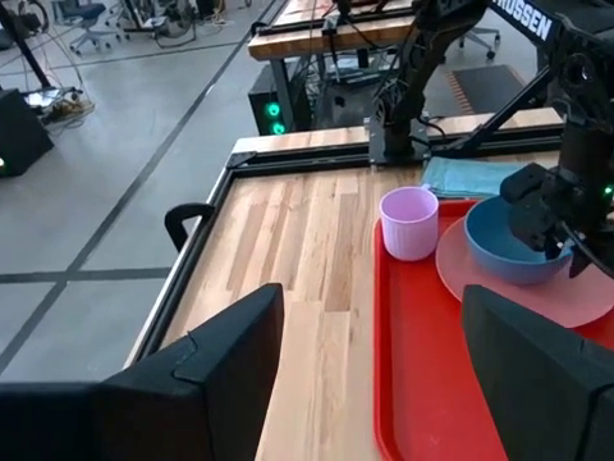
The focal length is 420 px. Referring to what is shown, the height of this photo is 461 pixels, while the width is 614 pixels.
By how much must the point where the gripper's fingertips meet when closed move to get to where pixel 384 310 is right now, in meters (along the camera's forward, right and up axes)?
(0.468, 0.090, -0.093)

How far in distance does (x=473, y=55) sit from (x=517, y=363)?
373.3 centimetres

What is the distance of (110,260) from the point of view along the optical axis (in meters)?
2.195

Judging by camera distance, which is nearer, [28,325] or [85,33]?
[28,325]

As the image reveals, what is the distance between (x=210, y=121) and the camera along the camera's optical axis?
10.566 ft

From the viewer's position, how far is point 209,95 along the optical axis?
3629 millimetres

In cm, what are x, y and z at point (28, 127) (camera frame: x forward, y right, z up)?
(309.7, -196.6, 73.1)

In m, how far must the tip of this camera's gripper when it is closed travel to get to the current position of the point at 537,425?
0.047

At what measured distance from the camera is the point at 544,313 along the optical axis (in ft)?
1.719

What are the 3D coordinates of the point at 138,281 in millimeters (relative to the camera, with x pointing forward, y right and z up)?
(2046, -798, -242)

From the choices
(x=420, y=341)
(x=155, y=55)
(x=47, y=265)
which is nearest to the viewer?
(x=420, y=341)

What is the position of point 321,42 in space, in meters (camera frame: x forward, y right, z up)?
(1.702, 0.064, 0.769)

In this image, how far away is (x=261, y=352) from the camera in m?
0.086

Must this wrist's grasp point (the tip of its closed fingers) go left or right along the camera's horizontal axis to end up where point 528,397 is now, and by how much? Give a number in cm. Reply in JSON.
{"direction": "right", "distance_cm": 2.1}

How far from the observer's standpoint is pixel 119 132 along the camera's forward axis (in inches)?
131.92

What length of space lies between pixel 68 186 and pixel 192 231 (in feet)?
8.169

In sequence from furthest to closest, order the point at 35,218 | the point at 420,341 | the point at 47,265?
the point at 35,218 > the point at 47,265 > the point at 420,341

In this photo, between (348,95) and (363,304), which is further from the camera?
(348,95)

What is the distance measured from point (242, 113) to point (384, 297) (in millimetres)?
2901

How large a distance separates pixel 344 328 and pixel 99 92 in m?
4.329

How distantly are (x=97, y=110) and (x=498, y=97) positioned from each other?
10.817ft

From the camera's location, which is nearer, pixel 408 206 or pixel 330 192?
pixel 408 206

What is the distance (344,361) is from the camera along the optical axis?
1.785 ft

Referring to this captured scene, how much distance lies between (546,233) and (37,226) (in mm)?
2827

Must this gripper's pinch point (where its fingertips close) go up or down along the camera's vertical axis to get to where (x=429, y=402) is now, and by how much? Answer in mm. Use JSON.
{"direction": "down", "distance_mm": 183}

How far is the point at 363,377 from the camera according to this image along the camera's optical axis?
20.52 inches

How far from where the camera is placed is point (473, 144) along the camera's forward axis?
0.830m
